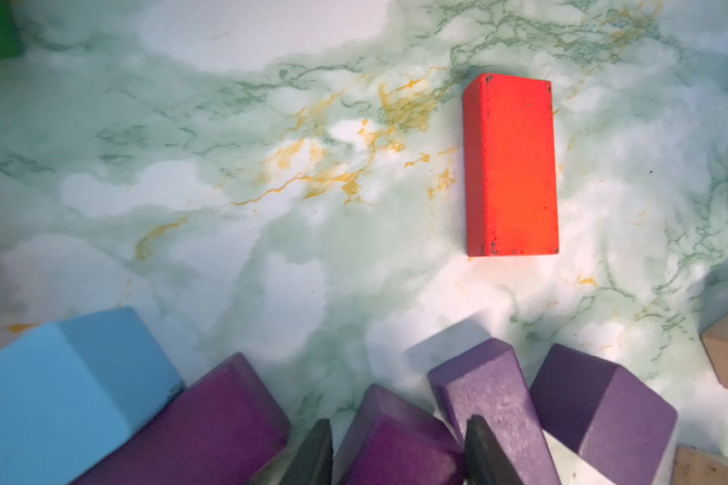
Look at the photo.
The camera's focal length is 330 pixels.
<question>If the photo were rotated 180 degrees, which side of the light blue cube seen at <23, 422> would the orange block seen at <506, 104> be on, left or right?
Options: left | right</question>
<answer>left</answer>
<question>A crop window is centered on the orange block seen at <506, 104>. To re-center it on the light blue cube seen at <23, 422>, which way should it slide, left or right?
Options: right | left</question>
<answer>left</answer>
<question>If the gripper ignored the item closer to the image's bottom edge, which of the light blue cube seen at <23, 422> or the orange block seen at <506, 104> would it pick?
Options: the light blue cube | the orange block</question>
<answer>the orange block</answer>
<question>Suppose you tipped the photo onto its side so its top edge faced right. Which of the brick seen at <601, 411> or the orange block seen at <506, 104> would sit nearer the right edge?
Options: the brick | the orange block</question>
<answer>the orange block</answer>
